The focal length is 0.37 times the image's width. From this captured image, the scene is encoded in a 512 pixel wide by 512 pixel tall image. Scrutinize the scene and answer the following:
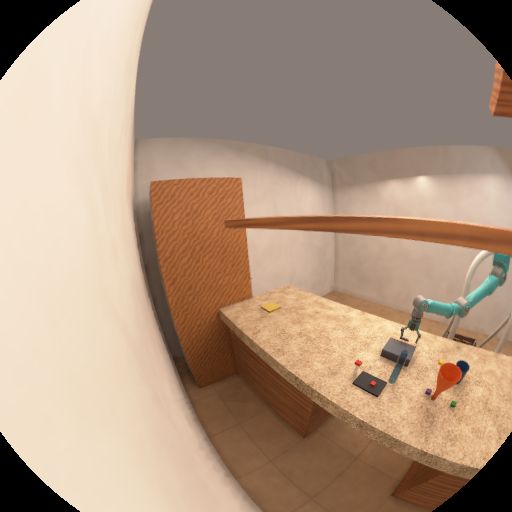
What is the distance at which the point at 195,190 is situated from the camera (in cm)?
130.1

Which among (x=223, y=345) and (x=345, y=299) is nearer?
(x=223, y=345)

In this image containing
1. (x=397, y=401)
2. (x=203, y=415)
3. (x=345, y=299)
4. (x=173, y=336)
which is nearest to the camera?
(x=397, y=401)

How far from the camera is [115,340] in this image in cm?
20.9

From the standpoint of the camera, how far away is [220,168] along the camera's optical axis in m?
1.993

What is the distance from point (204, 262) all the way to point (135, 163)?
129.0cm

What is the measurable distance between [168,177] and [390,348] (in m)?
2.310

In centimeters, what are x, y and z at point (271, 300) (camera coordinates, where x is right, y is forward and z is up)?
(13.9, 164.0, -39.9)

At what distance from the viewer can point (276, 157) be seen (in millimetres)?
2400

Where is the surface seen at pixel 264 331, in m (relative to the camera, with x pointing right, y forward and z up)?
(0.057, 1.186, -0.507)

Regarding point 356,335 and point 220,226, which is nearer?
point 356,335

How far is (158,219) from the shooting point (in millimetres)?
1184

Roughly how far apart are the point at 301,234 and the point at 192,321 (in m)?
2.088

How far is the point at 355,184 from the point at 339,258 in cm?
143.3

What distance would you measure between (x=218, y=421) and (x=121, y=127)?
2.053 metres

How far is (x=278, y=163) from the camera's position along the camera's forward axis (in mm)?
2433

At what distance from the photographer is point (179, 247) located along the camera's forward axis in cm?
130.1

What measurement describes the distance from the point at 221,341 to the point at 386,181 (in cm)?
314.9

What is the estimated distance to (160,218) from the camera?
1192mm

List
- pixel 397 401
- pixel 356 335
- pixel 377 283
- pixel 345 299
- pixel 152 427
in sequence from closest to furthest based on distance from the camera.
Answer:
pixel 152 427, pixel 397 401, pixel 356 335, pixel 377 283, pixel 345 299

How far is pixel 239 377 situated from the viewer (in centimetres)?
170.1

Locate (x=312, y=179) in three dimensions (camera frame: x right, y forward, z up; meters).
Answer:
(0.946, 2.856, 1.280)

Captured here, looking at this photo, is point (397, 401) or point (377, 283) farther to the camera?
point (377, 283)
